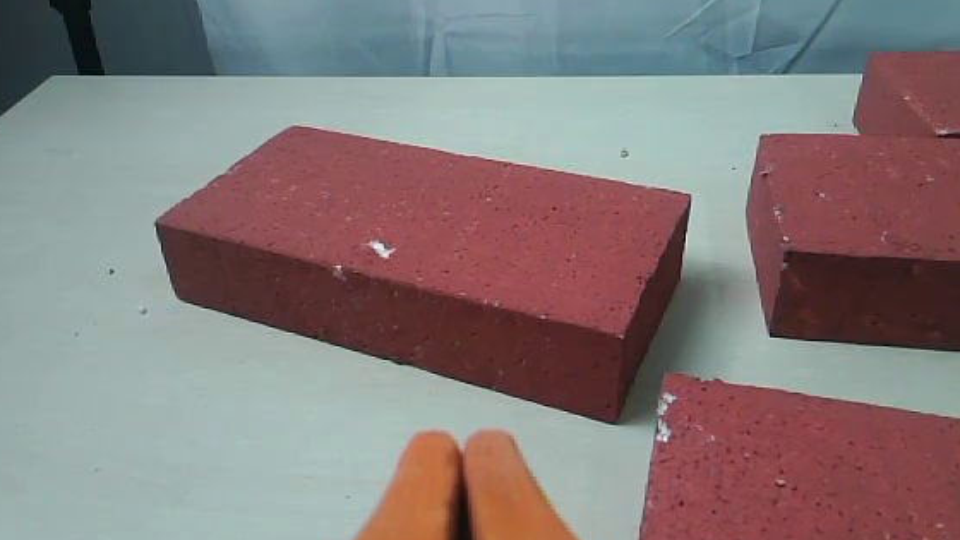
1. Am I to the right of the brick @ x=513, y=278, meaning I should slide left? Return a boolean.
false
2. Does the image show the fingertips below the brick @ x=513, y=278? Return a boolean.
true
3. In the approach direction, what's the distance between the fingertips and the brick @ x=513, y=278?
approximately 23.9 centimetres
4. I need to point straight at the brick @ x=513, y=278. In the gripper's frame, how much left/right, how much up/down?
2.4 centimetres to the right and 5.8 centimetres down
